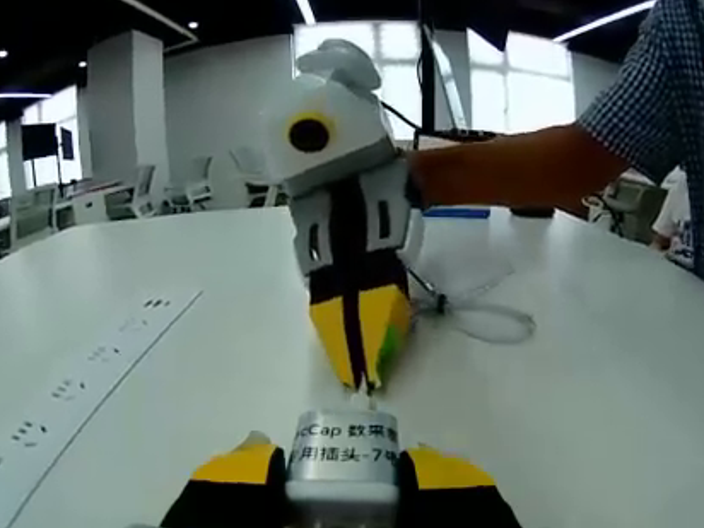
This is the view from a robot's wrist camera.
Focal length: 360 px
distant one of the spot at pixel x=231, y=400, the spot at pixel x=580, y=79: The spot at pixel x=580, y=79
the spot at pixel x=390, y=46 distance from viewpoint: 4.008 m
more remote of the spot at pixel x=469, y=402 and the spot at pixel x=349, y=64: The spot at pixel x=349, y=64
